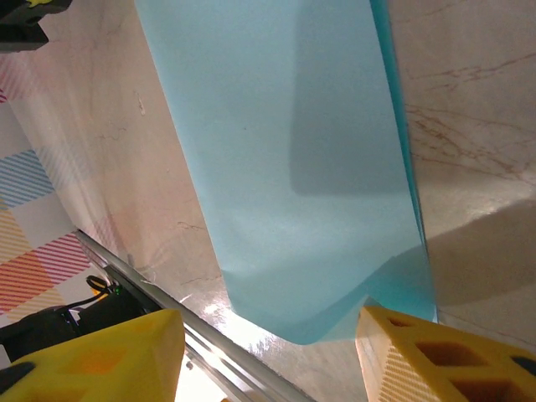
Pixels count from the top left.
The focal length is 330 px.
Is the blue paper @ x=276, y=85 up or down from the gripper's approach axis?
up
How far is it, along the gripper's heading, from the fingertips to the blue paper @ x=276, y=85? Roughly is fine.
3 centimeters
